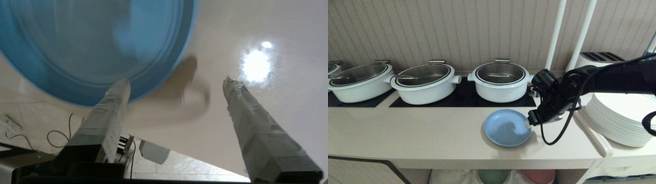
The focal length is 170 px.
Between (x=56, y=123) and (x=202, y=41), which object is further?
(x=56, y=123)

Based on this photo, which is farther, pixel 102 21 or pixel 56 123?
pixel 56 123

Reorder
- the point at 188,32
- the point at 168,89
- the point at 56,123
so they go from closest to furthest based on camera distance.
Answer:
the point at 188,32 < the point at 168,89 < the point at 56,123

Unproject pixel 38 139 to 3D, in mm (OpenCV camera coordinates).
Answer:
(-1149, 438, 1485)

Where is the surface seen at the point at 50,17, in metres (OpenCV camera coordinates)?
(-0.115, -0.075, 0.164)

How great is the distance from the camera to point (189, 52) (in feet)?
0.514

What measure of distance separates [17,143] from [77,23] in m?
1.951

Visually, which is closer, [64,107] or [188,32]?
[188,32]

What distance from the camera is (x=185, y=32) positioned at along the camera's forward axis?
0.451ft

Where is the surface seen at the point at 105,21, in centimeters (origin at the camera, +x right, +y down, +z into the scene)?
(-5.7, -6.7, 15.6)

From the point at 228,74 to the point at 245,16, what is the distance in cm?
5.2

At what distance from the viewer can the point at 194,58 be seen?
159mm

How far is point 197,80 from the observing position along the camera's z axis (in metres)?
0.165

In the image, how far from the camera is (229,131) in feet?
0.590

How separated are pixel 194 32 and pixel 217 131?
0.108 m

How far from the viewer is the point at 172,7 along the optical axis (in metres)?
0.143

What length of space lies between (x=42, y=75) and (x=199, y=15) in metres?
0.173

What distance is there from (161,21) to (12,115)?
1.857m

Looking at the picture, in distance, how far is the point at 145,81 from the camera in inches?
6.66

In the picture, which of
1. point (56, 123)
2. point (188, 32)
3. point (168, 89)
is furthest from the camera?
point (56, 123)

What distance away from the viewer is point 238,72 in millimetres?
158

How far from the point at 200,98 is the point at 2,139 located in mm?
2088

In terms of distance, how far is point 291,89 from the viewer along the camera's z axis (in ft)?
0.520
